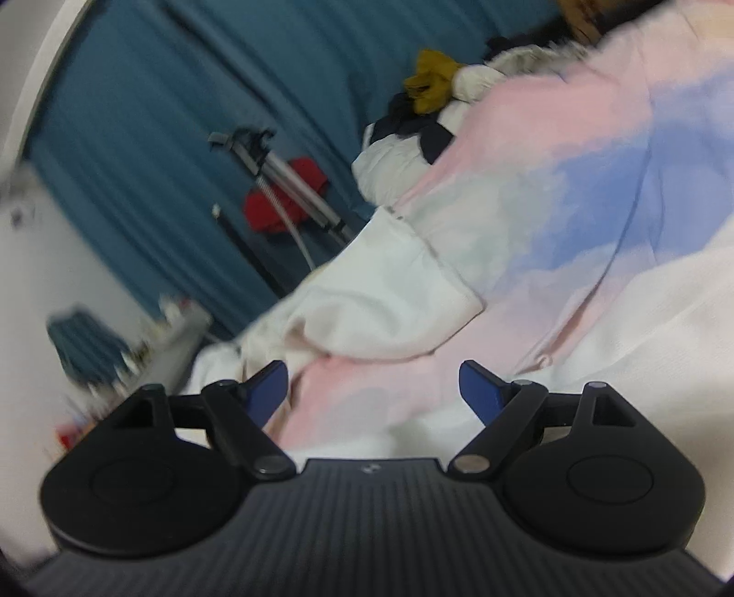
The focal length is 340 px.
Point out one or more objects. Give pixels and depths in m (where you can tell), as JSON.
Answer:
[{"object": "white garment", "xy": [381, 294]}, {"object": "sheet", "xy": [551, 184], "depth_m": 0.251}]

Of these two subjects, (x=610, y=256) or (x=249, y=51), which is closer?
(x=610, y=256)

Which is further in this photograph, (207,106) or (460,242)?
(207,106)

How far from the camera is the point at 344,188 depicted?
150.3 centimetres

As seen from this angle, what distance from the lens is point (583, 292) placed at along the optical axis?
161 mm

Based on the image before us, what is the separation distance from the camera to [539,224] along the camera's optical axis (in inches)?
9.32

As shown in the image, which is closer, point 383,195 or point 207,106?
point 383,195

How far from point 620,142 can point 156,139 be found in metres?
1.851

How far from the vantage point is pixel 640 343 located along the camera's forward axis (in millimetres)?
119

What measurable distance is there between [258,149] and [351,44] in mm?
619

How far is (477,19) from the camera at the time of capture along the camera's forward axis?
1.121 metres

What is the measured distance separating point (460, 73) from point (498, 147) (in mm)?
739

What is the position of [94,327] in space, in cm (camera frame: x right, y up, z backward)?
(-159.6, -20.2, -147.5)

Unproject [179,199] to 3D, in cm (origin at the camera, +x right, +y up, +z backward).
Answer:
(-101.2, 47.9, -153.4)

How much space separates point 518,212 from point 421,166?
72.3cm

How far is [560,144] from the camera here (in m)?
0.270

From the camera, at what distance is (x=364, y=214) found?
1.480 meters

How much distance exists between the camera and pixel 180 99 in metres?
1.262
